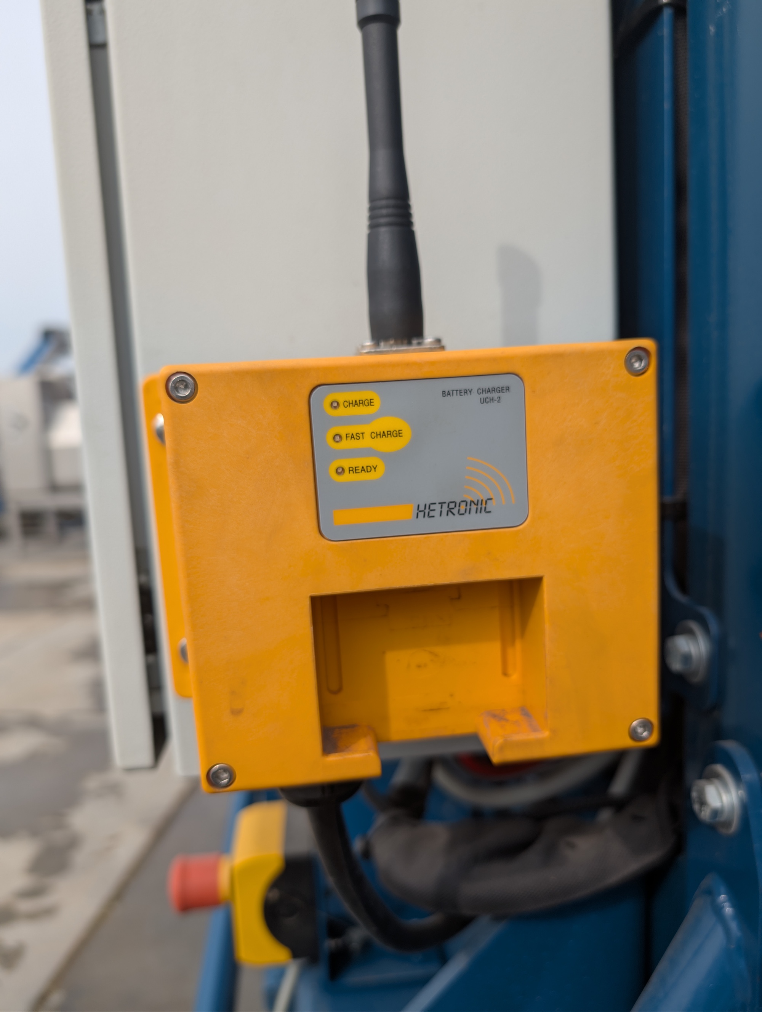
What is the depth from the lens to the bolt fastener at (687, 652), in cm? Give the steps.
Opposite edges: (691, 620), (691, 684)
Actual size parallel to the image plane ≈ 3.1 cm
Apparent size = 684 - 620 = 64 px
Focal length ≈ 700 px
Distance = focal length * actual size / apparent size = 700 * 3.1 / 64 = 33.9 cm
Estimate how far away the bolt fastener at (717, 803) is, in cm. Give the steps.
Opposite edges: (720, 764), (720, 833)
Actual size parallel to the image plane ≈ 3.2 cm
Apparent size = 833 - 764 = 69 px
Distance = focal length * actual size / apparent size = 700 * 3.2 / 69 = 32.5 cm
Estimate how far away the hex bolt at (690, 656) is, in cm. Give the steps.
Opposite edges: (692, 620), (692, 684)
Actual size parallel to the image plane ≈ 3.1 cm
Apparent size = 684 - 620 = 64 px
Distance = focal length * actual size / apparent size = 700 * 3.1 / 64 = 33.9 cm
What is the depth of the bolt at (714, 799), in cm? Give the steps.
Opposite edges: (721, 764), (721, 833)
Actual size parallel to the image plane ≈ 3.2 cm
Apparent size = 833 - 764 = 69 px
Distance = focal length * actual size / apparent size = 700 * 3.2 / 69 = 32.5 cm
